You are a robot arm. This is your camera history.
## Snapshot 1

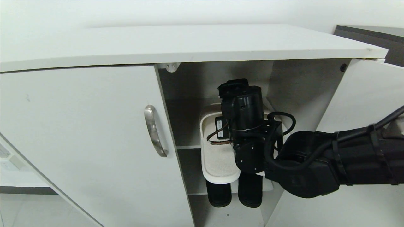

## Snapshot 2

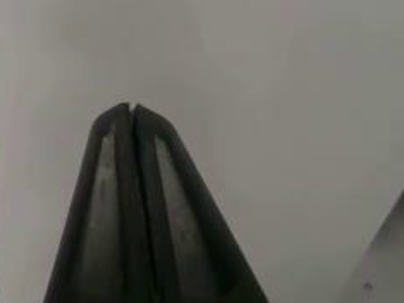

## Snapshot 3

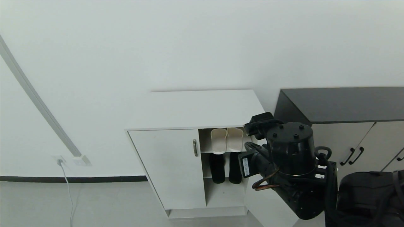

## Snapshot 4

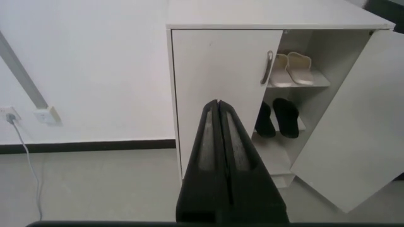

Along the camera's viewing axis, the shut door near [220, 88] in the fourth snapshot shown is 48 centimeters out.
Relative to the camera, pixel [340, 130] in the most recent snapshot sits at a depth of 60 centimeters.
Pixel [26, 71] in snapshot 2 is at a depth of 19 centimeters.
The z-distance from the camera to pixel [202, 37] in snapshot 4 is 39 centimeters.
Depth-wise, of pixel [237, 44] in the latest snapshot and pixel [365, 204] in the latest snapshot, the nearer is pixel [237, 44] in the latest snapshot.
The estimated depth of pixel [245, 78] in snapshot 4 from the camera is 47 centimeters.
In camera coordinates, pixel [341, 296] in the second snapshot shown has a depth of 54 centimeters.
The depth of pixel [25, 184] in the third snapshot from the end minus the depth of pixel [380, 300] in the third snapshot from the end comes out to -33 centimeters.
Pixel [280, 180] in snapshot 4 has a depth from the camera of 92 centimeters.
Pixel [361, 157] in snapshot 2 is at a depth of 28 centimeters.
